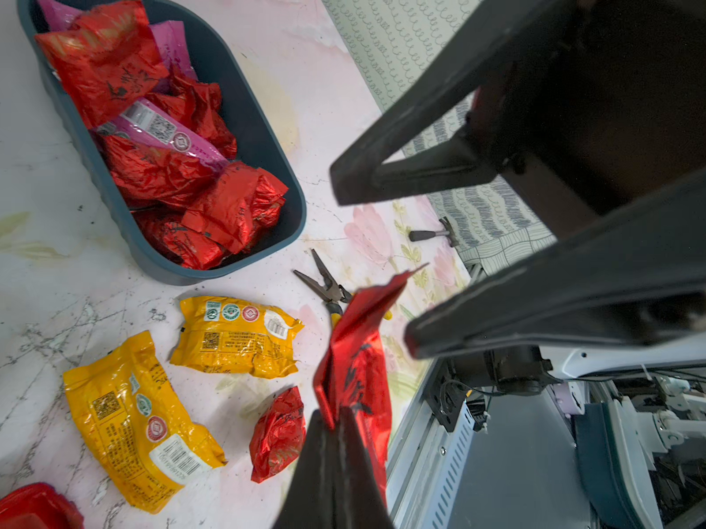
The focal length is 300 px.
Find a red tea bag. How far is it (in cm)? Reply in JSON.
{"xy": [276, 445], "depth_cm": 23.8}
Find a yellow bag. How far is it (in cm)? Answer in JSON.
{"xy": [146, 443], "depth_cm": 18.6}
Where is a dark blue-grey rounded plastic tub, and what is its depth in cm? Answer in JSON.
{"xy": [261, 153], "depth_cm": 32.0}
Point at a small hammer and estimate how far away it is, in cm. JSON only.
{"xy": [420, 234], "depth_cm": 56.1}
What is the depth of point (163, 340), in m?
0.25
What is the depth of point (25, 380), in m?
0.19
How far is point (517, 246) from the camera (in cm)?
65.9
